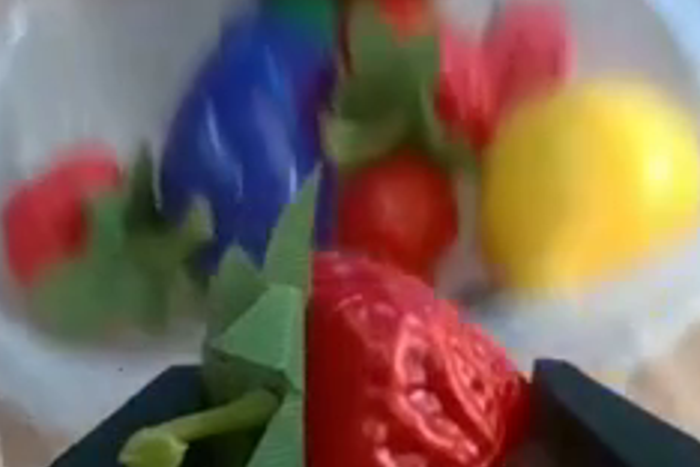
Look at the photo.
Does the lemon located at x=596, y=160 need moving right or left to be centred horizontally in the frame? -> left
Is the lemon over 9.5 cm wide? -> no
